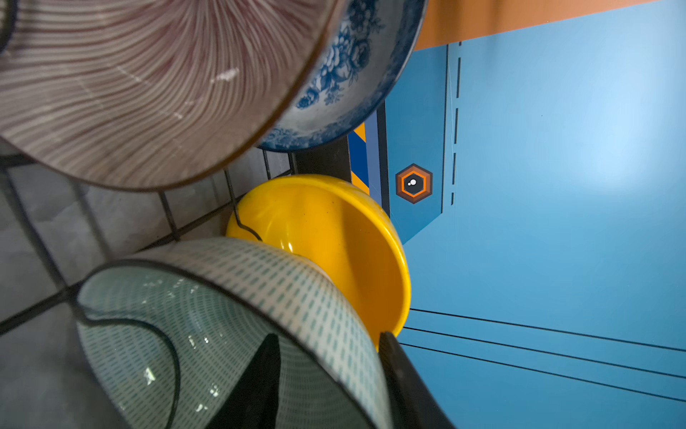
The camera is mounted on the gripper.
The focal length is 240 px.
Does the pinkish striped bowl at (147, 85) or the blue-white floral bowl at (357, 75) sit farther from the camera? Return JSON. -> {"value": "blue-white floral bowl"}
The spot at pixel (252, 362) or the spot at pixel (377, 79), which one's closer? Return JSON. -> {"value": "spot at pixel (252, 362)"}
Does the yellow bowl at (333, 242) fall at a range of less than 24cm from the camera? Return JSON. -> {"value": true}
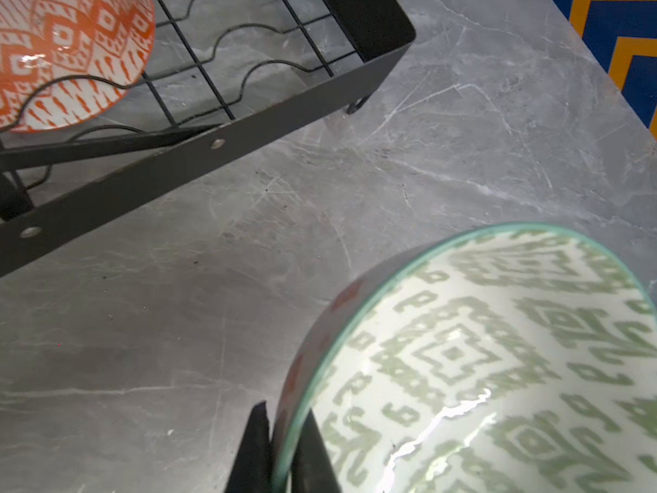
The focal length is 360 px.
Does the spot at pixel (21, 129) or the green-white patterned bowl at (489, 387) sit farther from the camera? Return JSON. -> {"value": "spot at pixel (21, 129)"}
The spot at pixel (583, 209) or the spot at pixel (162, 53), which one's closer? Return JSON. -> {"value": "spot at pixel (162, 53)"}
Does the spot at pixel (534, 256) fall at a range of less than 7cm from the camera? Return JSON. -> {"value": false}
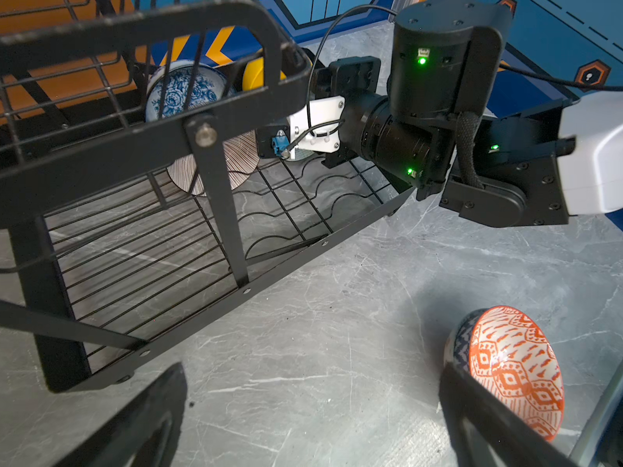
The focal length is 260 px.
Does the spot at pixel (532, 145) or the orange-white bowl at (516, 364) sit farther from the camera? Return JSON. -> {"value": "orange-white bowl at (516, 364)"}
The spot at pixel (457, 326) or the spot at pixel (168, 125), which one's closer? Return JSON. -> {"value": "spot at pixel (168, 125)"}
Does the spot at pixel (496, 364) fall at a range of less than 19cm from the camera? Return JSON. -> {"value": false}
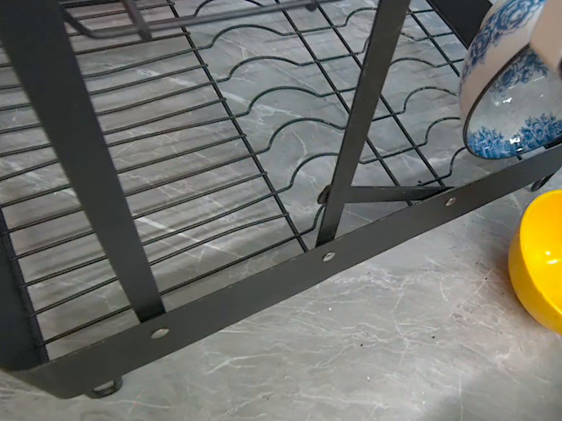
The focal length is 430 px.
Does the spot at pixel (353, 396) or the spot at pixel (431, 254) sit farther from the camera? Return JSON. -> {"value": "spot at pixel (431, 254)"}
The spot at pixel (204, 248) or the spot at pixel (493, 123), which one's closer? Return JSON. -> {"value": "spot at pixel (493, 123)"}
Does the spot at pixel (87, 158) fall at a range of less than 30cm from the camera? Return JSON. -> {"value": true}
